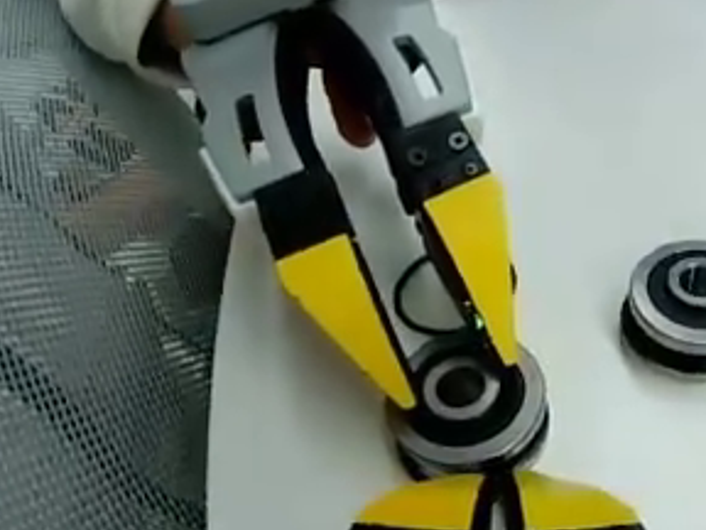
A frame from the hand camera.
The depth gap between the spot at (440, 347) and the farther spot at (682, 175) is 0.044 m.
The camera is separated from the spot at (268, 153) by 0.145 m.
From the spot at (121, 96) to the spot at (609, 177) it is 0.254 m.
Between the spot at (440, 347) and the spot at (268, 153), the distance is 0.072 m.
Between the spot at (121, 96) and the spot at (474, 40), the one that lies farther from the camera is the spot at (474, 40).
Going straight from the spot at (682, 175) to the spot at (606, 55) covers 0.147 m.
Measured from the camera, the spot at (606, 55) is 0.286 m away.
